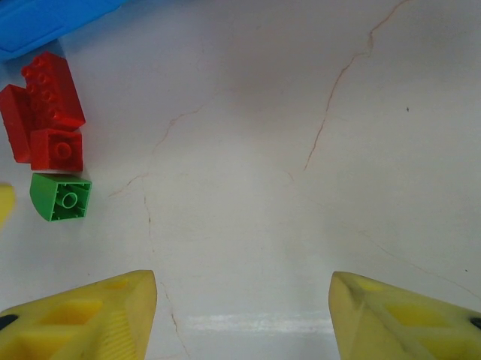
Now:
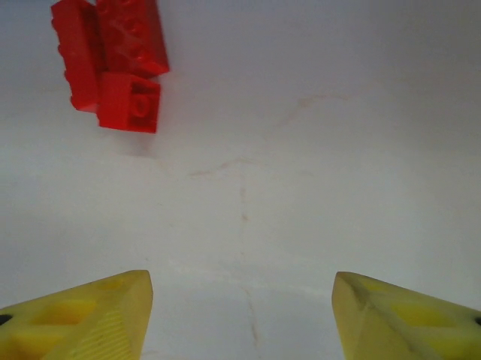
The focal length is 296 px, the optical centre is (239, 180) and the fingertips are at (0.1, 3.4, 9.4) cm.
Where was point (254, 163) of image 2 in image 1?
[149, 176]
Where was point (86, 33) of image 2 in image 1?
[19, 108]
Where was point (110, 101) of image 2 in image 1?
[37, 150]
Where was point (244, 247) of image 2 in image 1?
[153, 245]
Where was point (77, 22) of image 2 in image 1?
[12, 101]
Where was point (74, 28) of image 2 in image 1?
[10, 106]
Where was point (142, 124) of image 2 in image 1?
[66, 164]
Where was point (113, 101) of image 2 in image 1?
[39, 150]
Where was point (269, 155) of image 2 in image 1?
[158, 167]
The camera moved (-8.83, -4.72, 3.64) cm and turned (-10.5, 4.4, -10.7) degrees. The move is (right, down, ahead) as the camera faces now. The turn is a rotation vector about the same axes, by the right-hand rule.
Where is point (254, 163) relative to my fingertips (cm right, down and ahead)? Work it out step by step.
In image 1: (149, 176)
Lens distortion: small
Corrected for the turn = (149, 176) rotated by (10.5, -4.4, 10.7) degrees = (129, 100)
Disparity in x = 129 − 254 = -125 px
Pixels from centre = 129 − 239 = -110 px
Depth = (focal length × move right − pixels from centre × move ahead) / disparity = (296 × (-8.83) − (-110) × 3.64) / (-125) = (-2613.68 − (-400.4)) / (-125) = -2213.28 / (-125) = 17.7 cm
Right of the camera = (x − centre x) × depth / focal length = (254 − 239) × 17.7 / 296 = 0.9 cm
Down from the camera = (y − centre y) × depth / focal length = (163 − 180) × 17.7 / 296 = -1.0 cm
Offset = (right, down, depth) − fingertips = (0.9, -1.0, 17.7) − (0.1, 3.4, 9.4) = (0.8, -4.4, 8.3) cm
Between the fingers? no
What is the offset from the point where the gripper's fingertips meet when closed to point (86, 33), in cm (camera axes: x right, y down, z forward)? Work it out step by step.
In image 1: (19, 108)
Lens distortion: small
Corrected for the turn = (19, 108) rotated by (10.5, -4.4, 10.7) degrees = (-13, -9)
Disparity in x = -13 − 86 = -99 px
Pixels from centre = -13 − 239 = -252 px
Depth = (focal length × move right − pixels from centre × move ahead) / disparity = (296 × (-8.83) − (-252) × 3.64) / (-99) = (-2613.68 − (-917.28)) / (-99) = -1696.4 / (-99) = 17.1 cm
Right of the camera = (x − centre x) × depth / focal length = (86 − 239) × 17.1 / 296 = -8.8 cm
Down from the camera = (y − centre y) × depth / focal length = (33 − 180) × 17.1 / 296 = -8.5 cm
Offset = (right, down, depth) − fingertips = (-8.8, -8.5, 17.1) − (0.1, 3.4, 9.4) = (-8.9, -11.9, 7.7) cm
Between the fingers? no
